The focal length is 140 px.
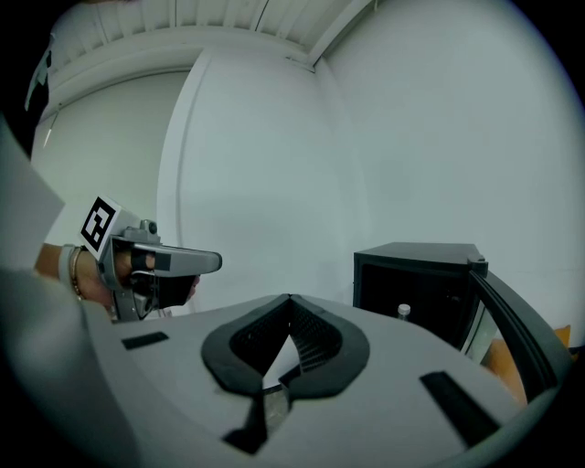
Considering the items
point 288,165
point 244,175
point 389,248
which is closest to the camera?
point 389,248

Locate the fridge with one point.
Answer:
(420,275)

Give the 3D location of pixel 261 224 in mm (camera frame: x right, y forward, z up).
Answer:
(-152, 657, 35)

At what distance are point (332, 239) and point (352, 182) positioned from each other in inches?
15.16

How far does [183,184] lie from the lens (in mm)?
512

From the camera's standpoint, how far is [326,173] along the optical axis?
0.84 meters

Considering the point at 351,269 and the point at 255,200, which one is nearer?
the point at 255,200

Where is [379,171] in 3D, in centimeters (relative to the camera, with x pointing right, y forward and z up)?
(48.1, 66.1, 33.6)

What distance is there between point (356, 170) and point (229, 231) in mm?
811

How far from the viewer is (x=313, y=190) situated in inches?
31.10

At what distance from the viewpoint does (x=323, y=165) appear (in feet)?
2.72

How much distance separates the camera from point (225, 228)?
58.8 centimetres

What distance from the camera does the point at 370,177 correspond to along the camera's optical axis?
0.71 metres

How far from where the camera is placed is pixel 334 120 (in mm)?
856

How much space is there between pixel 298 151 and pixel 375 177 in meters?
0.47

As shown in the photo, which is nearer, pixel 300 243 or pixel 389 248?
pixel 389 248

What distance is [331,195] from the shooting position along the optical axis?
33.21 inches

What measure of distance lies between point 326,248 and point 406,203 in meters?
0.49
